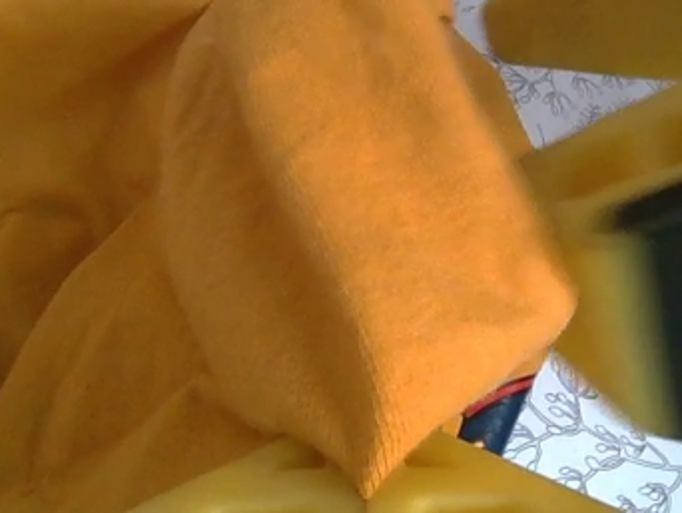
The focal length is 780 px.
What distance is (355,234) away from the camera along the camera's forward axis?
0.084 m

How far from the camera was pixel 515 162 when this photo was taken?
0.302 ft

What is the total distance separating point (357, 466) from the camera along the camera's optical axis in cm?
7.7

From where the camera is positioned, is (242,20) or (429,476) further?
(242,20)

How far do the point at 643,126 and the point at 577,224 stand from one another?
0.051ft

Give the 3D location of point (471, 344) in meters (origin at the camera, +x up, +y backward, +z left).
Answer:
(-0.009, -0.080, -0.013)

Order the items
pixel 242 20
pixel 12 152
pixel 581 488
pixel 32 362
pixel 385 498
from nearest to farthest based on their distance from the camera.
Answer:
pixel 385 498, pixel 242 20, pixel 32 362, pixel 12 152, pixel 581 488

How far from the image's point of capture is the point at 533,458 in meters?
0.276

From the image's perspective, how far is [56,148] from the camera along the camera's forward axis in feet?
0.692

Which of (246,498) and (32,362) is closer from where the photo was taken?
(246,498)

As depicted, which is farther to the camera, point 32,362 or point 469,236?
point 32,362

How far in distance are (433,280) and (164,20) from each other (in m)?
0.163

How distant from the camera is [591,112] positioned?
368 millimetres

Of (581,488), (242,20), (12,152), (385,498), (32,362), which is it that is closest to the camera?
(385,498)

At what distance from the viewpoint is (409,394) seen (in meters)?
0.077

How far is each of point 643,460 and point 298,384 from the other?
0.245 metres

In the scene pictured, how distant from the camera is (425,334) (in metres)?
0.079

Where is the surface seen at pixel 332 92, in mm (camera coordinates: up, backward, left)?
(20, -91, 1)

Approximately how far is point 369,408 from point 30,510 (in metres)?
0.114

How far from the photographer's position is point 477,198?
86 mm

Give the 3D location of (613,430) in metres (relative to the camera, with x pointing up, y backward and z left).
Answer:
(-0.063, -0.293, -0.101)
